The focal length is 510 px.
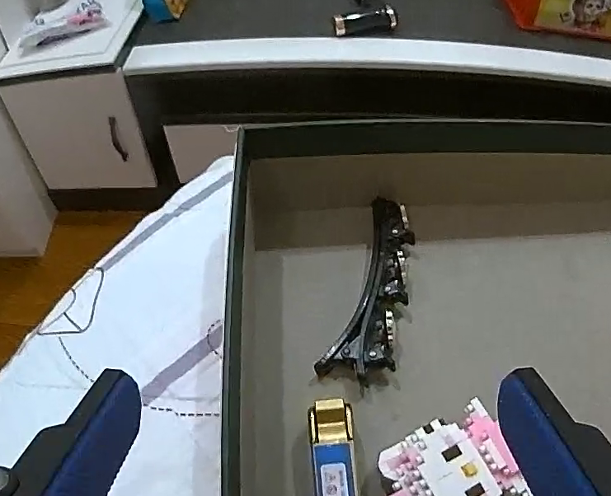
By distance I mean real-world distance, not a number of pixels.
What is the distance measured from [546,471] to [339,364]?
0.122m

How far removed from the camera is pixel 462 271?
226mm

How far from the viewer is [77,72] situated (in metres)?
0.846

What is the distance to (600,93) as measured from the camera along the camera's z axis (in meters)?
0.879

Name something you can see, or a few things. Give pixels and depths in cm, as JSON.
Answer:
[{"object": "low cabinet", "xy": [409, 56], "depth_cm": 85.6}, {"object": "black hair clip", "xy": [375, 294], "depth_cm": 20.6}, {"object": "black-rimmed tray", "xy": [232, 353], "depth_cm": 15.9}, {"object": "round striped-cloth table", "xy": [129, 353], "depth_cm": 21.0}]

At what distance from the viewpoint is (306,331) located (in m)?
0.211

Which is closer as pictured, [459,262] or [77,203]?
[459,262]

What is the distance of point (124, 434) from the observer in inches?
3.77

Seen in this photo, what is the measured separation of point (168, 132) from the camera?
3.273 feet

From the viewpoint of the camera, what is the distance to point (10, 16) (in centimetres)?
88.2

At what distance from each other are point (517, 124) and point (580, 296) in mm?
87

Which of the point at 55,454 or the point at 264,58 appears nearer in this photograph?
the point at 55,454

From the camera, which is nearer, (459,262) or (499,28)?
(459,262)

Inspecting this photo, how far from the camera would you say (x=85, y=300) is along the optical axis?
0.741 feet

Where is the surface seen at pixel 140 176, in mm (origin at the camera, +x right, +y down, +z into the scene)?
(-370, -158, 1092)

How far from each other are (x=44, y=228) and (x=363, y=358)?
115.0cm

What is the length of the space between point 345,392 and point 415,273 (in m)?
0.065

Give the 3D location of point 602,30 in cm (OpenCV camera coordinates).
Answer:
(65.4, -47.6, 90.9)
